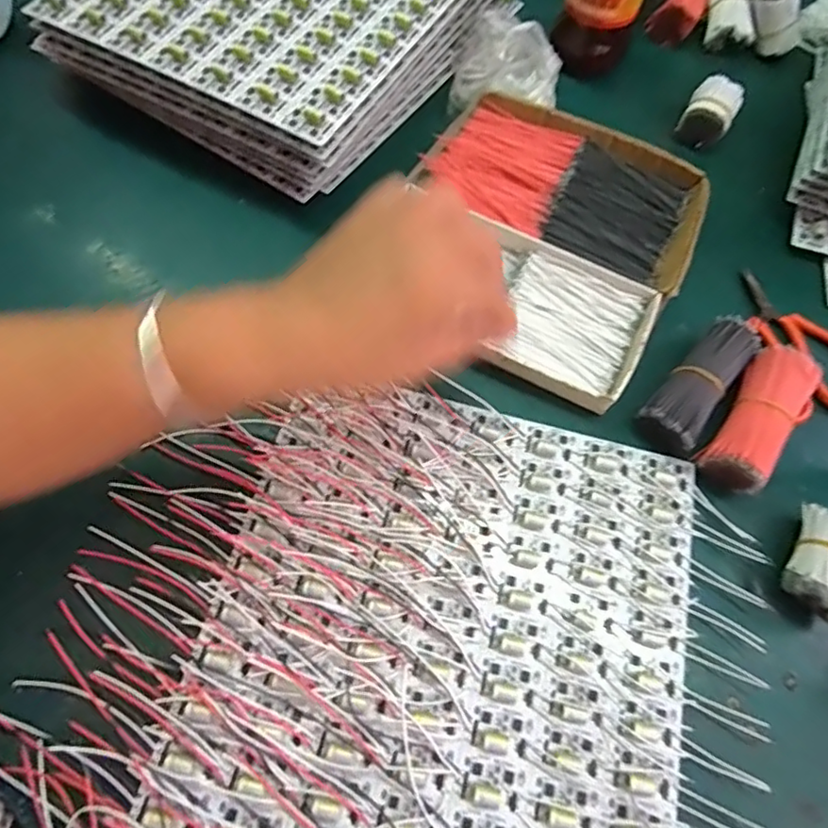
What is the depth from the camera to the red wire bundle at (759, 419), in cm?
34.0
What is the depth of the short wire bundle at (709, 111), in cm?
46.4
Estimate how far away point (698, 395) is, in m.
0.338
